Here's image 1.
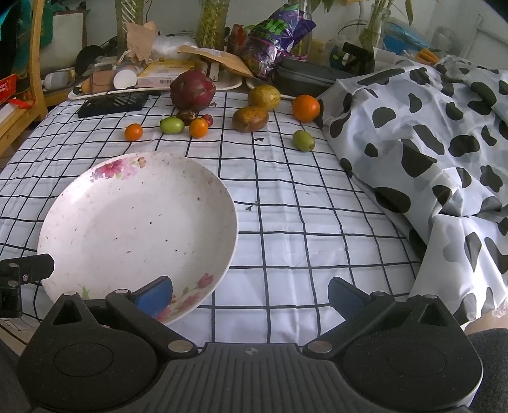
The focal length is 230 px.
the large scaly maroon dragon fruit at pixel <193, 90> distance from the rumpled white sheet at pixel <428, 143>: 40 centimetres
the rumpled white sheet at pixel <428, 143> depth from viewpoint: 30 centimetres
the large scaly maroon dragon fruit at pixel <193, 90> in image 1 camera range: 33 centimetres
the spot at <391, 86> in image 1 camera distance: 34 centimetres
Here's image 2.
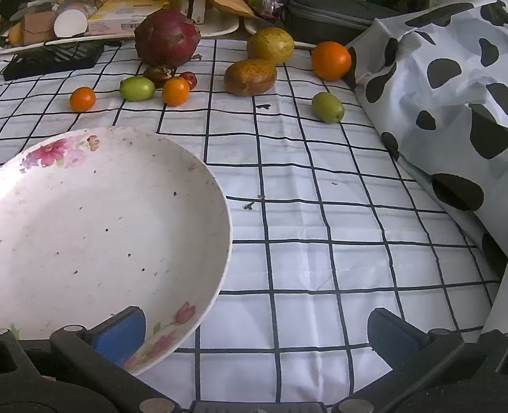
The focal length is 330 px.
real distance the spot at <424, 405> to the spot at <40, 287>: 22 centimetres
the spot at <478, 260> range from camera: 25 centimetres
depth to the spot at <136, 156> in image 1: 25 centimetres
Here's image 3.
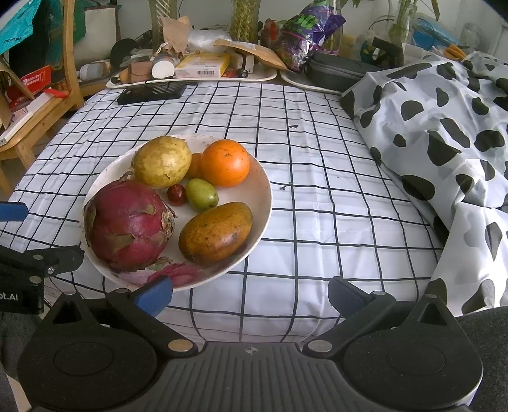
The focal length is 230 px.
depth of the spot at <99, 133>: 34 centimetres
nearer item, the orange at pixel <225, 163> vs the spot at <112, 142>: the orange at pixel <225, 163>
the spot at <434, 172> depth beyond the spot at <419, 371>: 20 centimetres
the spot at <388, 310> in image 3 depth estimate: 7 centimetres
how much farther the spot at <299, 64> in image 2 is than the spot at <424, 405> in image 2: 38 centimetres
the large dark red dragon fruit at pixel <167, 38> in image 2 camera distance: 34 centimetres
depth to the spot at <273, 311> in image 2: 20 centimetres
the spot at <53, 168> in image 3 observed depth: 29 centimetres
